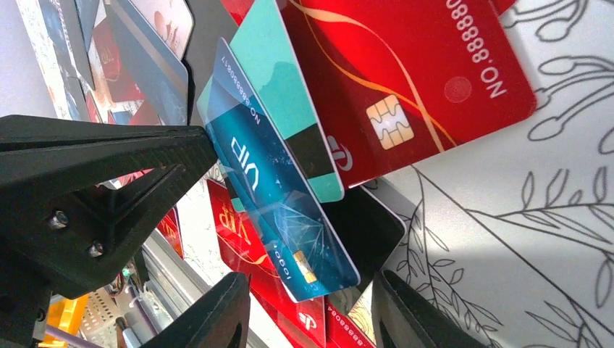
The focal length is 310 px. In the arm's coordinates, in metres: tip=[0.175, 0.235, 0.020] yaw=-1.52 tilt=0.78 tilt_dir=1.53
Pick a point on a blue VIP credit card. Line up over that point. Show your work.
Blue VIP credit card: at (316, 268)
Spot straight below the gripper: (333, 274)
Error right in the picture ≈ -0.008 m
Error up in the picture ≈ -0.002 m
Picture right, in the arm's axes = (cos(yaw), sin(yaw)) = (cos(-1.52), sin(-1.52)) = (0.051, -0.999)
Picture up, in the arm's axes = (-sin(yaw), cos(yaw)) = (0.999, 0.051)
Move = error right × picture right + error up × picture up = -0.008 × (0.051, -0.999) + (-0.002) × (0.999, 0.051) = (-0.002, 0.008) m
Target = tip + move = (0.175, 0.235) + (-0.002, 0.008) = (0.173, 0.243) m
Distance to move = √((-0.002)² + 0.008²) = 0.008 m
Already lined up (within 0.02 m)? 0.008 < 0.02, so yes
